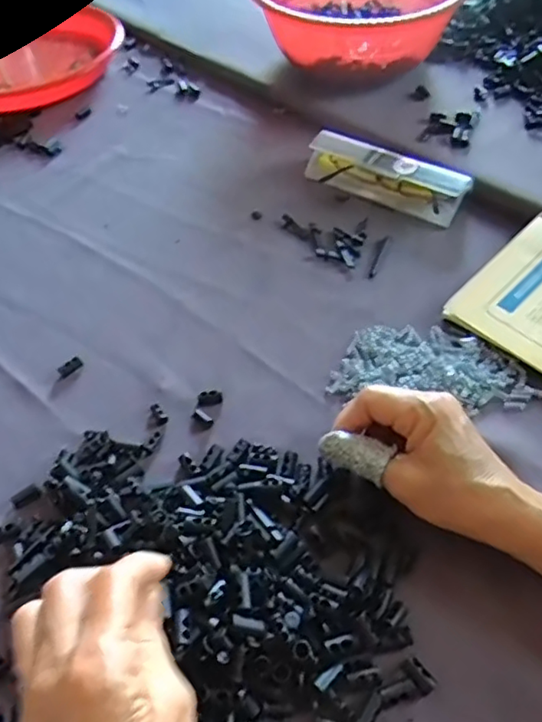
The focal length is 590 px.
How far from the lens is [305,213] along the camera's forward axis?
0.540 meters

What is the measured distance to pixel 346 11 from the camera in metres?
0.715

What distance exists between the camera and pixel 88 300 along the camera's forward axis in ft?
1.635

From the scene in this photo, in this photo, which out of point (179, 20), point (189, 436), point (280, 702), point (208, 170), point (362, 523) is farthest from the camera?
point (179, 20)

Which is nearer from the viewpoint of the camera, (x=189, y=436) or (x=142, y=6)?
(x=189, y=436)

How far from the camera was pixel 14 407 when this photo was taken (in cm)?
43.6

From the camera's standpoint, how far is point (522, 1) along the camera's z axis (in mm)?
696

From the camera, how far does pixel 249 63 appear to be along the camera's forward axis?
2.348ft

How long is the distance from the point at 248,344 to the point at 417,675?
24.4 cm

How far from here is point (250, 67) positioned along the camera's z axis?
0.713 m

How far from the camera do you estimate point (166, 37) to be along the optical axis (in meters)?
0.758

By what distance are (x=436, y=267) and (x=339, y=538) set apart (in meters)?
0.258

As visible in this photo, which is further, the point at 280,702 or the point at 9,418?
the point at 9,418

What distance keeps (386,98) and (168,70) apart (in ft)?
0.969

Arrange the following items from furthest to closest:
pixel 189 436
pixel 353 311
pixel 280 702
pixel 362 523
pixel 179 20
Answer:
pixel 179 20
pixel 353 311
pixel 189 436
pixel 362 523
pixel 280 702

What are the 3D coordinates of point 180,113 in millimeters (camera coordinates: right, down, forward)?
(-105, -288, 673)

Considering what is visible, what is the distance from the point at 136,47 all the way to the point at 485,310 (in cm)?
63.1

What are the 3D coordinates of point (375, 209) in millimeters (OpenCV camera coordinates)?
(99, -143, 545)

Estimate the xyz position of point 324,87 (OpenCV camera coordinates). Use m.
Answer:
(0.059, -0.302, 0.632)

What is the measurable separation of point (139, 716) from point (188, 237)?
400 millimetres

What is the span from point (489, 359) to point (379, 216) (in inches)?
7.33

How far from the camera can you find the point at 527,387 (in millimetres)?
405

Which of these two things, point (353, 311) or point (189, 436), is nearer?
point (189, 436)
